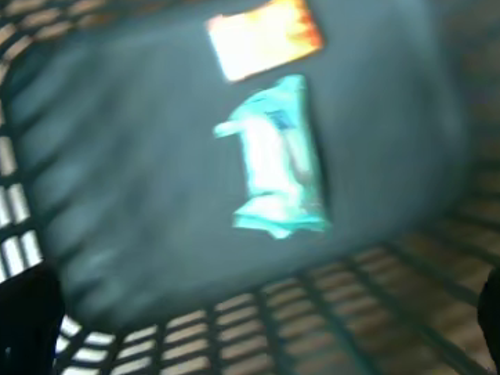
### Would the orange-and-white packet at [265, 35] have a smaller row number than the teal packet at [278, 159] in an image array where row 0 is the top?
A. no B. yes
B

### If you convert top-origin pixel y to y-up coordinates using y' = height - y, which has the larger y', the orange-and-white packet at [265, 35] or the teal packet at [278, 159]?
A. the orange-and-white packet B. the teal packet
A

